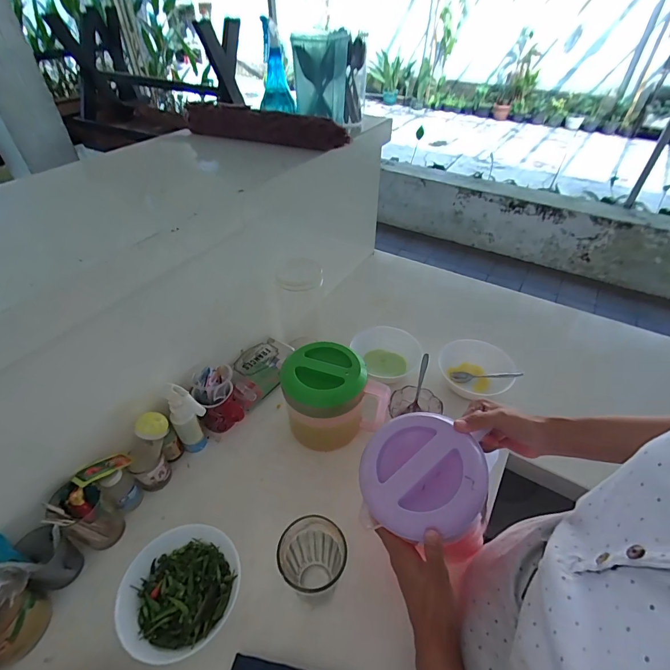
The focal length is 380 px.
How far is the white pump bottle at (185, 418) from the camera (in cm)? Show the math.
Edge pixels: (176, 384), (191, 453)
Actual span: about 11.5 cm
Span in pixels = sqrt((191 - 176)^2 + (453 - 384)^2) = 71 px
Distance from the camera = focal length * actual span / span in pixels = 380 * 11.5 / 71 = 61.5 cm
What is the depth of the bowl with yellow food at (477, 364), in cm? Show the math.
Edge pixels: (439, 369), (518, 369)
Actual span: about 16.0 cm
Span in pixels = 518 - 439 = 79 px
Distance from the camera = focal length * actual span / span in pixels = 380 * 16.0 / 79 = 77.0 cm
